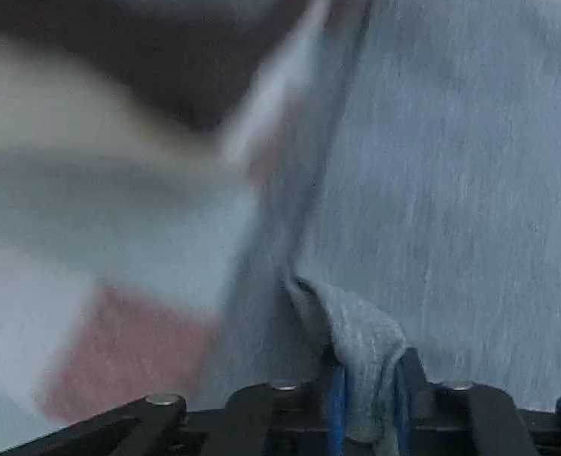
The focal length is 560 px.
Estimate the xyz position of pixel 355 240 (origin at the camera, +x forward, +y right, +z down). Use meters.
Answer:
(0.232, 0.031, 0.005)

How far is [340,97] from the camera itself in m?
0.280

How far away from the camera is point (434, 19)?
307mm

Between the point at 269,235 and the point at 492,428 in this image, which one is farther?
the point at 269,235

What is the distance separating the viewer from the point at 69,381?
213 mm

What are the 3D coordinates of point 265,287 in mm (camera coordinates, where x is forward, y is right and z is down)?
(226, -6, 24)

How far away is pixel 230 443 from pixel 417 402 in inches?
1.51

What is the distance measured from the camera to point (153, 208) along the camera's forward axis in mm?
269

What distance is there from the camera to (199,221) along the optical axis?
0.868 feet

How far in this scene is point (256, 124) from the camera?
24.6 cm

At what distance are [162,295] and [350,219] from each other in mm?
87

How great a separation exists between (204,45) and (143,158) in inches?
3.19

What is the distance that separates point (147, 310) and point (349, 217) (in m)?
0.095

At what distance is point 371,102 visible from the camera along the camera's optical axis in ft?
0.915

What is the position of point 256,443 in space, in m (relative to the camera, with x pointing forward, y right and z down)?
(0.084, -0.004, 0.033)

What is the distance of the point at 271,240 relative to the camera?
0.798ft

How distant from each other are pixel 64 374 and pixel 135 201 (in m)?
0.093

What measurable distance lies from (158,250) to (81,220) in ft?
0.147

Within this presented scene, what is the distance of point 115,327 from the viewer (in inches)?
9.00
